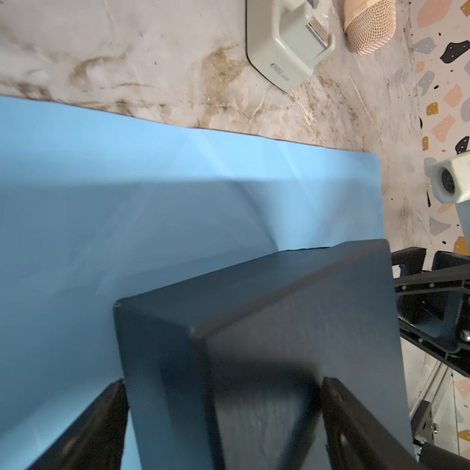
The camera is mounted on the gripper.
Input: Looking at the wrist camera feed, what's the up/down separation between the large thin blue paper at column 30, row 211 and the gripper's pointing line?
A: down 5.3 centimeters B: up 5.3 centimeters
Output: B
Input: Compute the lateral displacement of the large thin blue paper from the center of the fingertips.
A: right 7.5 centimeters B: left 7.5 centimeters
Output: B
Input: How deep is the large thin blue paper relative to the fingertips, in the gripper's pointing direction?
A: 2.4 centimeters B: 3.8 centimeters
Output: B
